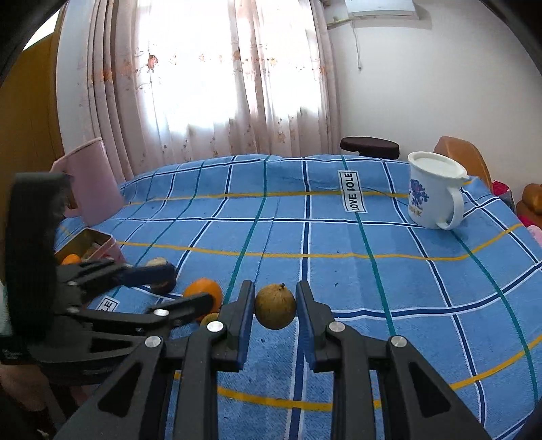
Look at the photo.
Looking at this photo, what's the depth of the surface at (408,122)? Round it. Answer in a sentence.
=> Its depth is about 166 centimetres.
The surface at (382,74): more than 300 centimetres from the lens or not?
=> No
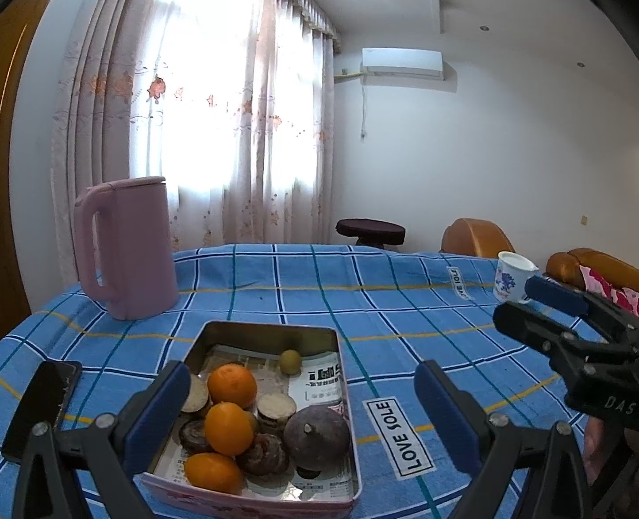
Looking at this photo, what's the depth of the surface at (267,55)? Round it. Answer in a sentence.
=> Its depth is about 135 centimetres.
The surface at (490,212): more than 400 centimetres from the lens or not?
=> No
